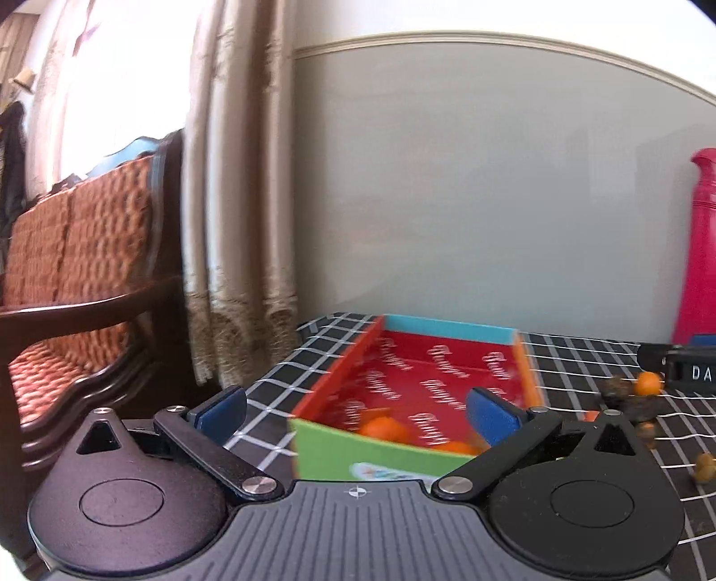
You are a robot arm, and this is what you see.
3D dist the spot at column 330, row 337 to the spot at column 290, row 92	45.7 centimetres
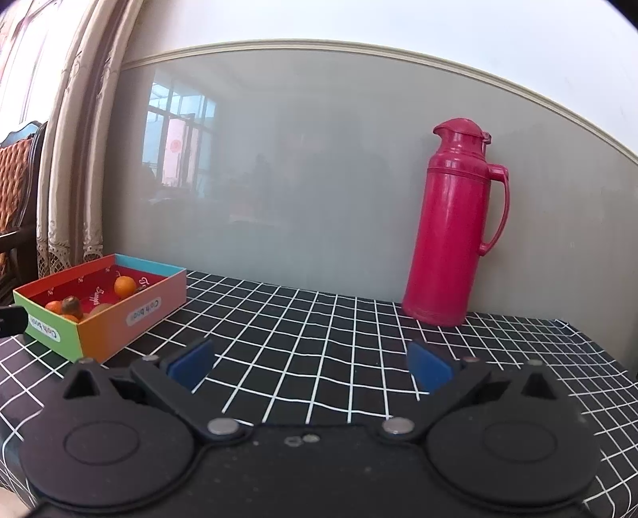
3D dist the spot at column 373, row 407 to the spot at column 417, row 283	31.2 centimetres
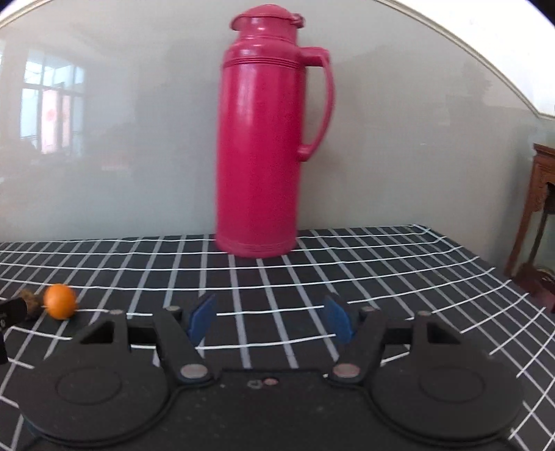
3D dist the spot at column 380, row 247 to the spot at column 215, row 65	43.7 centimetres
